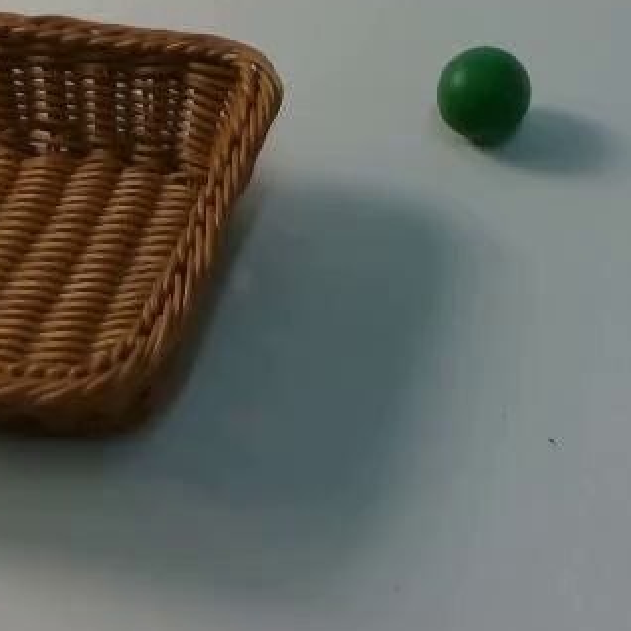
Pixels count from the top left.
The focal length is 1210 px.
Operator: Find the true width of the green ball.
Robot: 42 millimetres
Operator: Tell me the distance from the viewpoint to the green ball.
Robot: 547 millimetres
